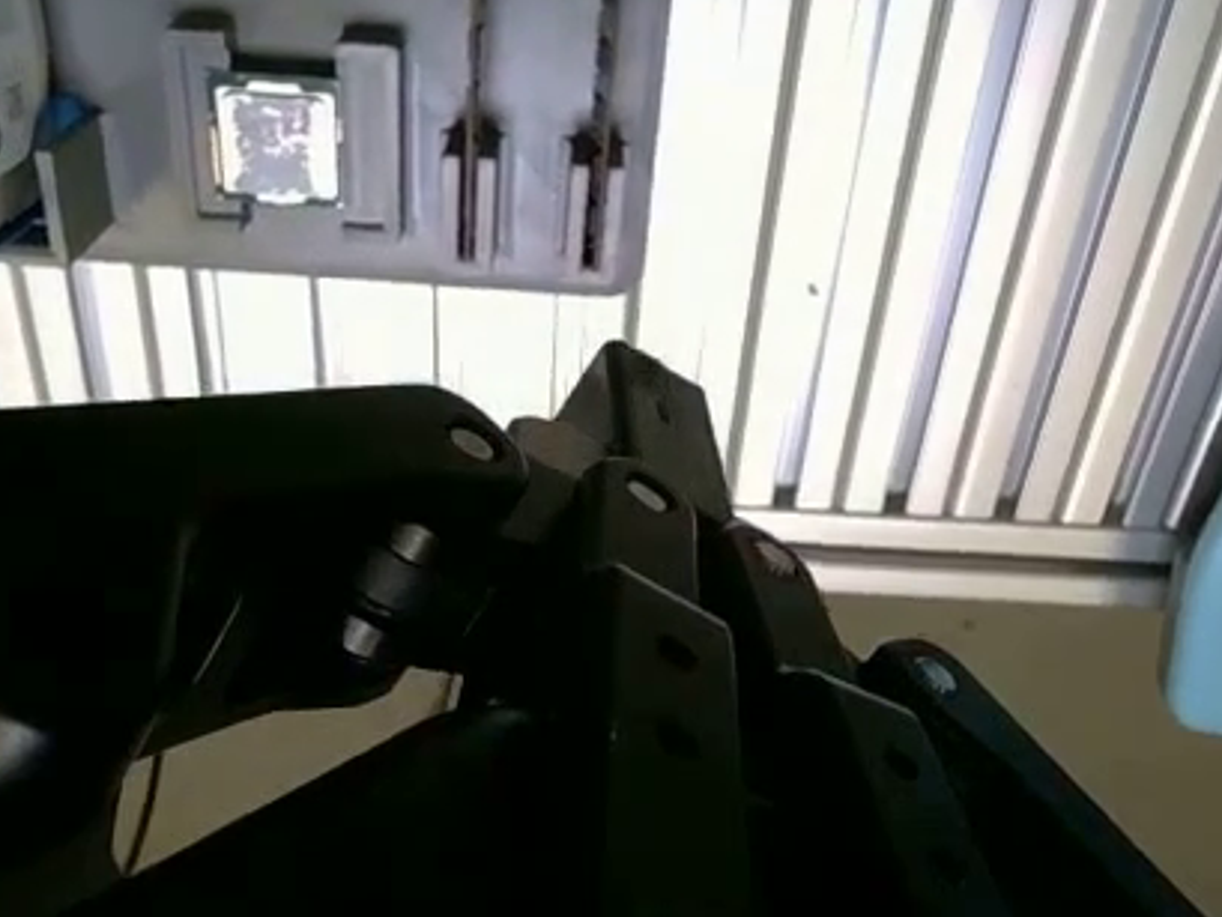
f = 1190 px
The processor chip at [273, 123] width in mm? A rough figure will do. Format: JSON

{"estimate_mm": 34}

